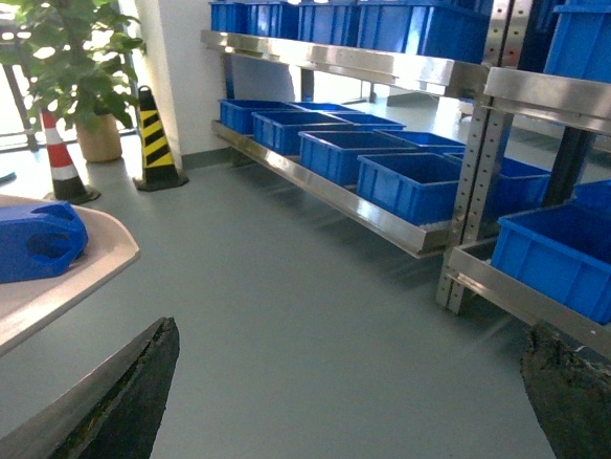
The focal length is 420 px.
> What depth would a depth sensor at the camera report for the surface at (x=548, y=341)? Reply in plain English.
Approximately 88 mm.
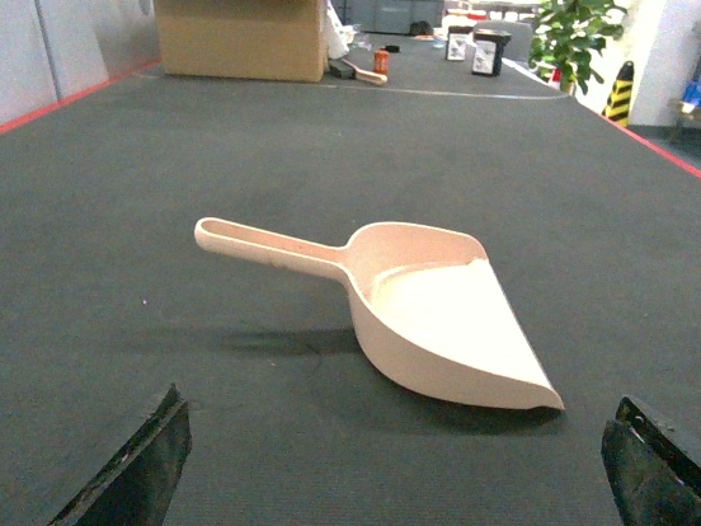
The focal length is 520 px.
> What depth would a depth sensor at the camera report for the surface at (x=382, y=106)? Reply in plain English.
Approximately 1261 mm.
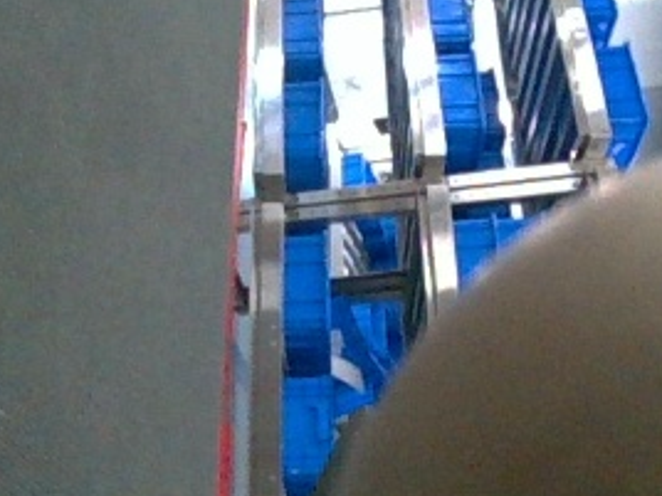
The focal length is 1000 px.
> What depth would a depth sensor at the camera report for the surface at (x=117, y=344)? Reply in plain English.
Approximately 491 mm.
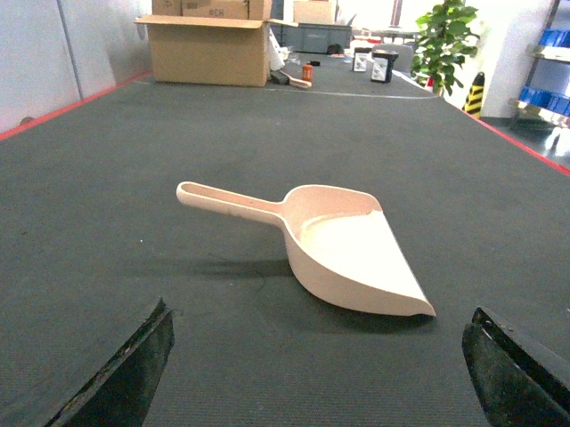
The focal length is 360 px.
> What depth would a depth sensor at the camera report for the surface at (x=1, y=318)? Reply in plain English.
Approximately 353 mm.
